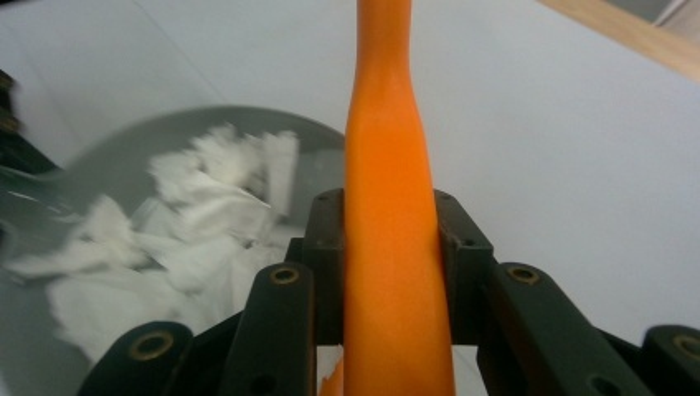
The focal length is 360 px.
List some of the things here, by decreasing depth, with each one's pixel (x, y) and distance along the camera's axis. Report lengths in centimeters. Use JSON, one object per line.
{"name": "crumpled white tissue", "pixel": [281, 150], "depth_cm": 23.2}
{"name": "crumpled white tissue", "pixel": [227, 160], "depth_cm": 22.6}
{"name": "crumpled white tissue", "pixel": [180, 177], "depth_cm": 21.8}
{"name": "crumpled white tissue", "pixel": [238, 213], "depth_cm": 20.7}
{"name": "crumpled white tissue", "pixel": [152, 216], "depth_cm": 20.3}
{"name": "crumpled white tissue", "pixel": [156, 246], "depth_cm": 19.4}
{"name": "crumpled white tissue", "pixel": [104, 238], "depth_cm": 19.3}
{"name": "crumpled white tissue", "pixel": [190, 268], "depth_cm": 18.8}

